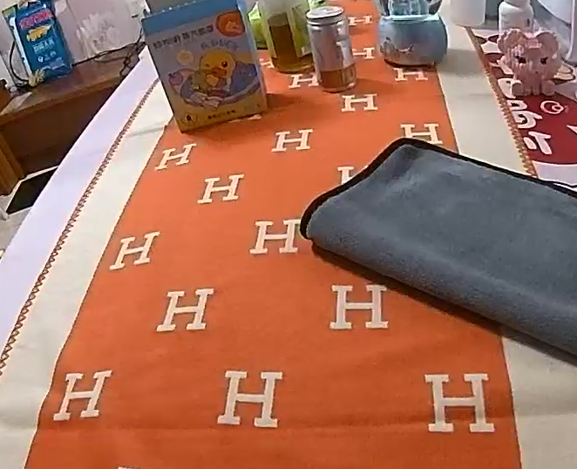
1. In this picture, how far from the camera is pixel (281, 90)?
From the viewpoint of this photo, pixel (281, 90) is 75.4 cm away.
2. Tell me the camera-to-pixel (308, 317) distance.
Looking through the camera, pixel (308, 317) is about 41.9 cm away.
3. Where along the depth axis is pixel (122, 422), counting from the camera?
Looking through the camera, pixel (122, 422) is about 37.9 cm away.
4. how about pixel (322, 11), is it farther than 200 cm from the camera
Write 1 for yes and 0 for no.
0
